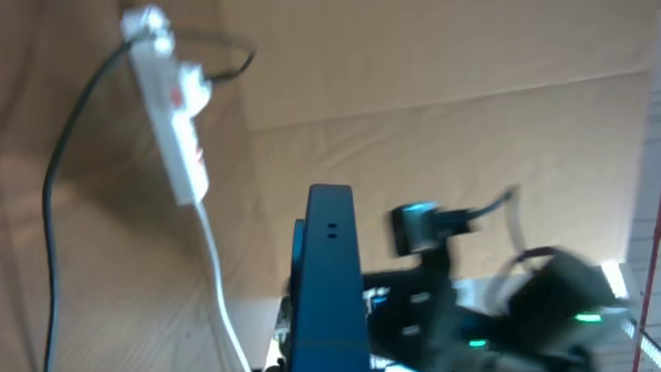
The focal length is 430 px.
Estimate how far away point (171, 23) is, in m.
0.571
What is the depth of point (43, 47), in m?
0.314
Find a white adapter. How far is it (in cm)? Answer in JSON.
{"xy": [175, 87], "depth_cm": 43.6}
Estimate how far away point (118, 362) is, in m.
0.355
